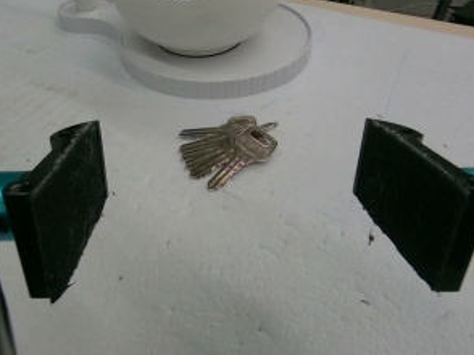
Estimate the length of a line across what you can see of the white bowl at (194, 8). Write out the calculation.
True size ≈ 10.7 cm
Edges: (120, 12), (270, 12)
Size in the image = 270 - 120 = 150 px
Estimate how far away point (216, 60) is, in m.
0.27
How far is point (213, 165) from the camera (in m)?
0.21
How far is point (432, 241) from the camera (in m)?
0.08
